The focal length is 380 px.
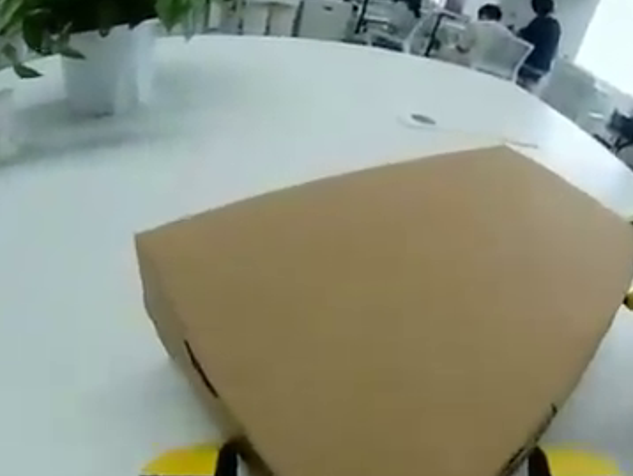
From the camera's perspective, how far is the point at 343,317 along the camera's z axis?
0.115m

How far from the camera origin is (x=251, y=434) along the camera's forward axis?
0.277 ft

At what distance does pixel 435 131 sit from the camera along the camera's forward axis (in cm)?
53.4

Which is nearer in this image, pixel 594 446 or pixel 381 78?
pixel 594 446

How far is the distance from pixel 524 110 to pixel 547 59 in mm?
2921

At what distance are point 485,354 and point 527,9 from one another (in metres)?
6.740

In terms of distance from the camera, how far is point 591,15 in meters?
3.696

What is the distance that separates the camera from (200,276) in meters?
0.124

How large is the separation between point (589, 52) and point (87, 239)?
6.070 m

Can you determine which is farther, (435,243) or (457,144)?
(457,144)

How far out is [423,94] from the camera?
69.5 centimetres

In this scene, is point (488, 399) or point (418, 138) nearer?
point (488, 399)

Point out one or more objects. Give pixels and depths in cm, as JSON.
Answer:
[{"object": "closed brown shoe box", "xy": [388, 342], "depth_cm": 10.9}]

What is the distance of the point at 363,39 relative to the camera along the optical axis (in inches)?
116.17

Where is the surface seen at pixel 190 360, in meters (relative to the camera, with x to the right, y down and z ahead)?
(-0.041, 0.037, 0.109)

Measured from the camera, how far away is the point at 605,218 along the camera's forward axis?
208 mm

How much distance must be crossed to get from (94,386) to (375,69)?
2.649ft

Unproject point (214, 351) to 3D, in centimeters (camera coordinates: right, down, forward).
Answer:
(-3.0, 3.2, 10.3)
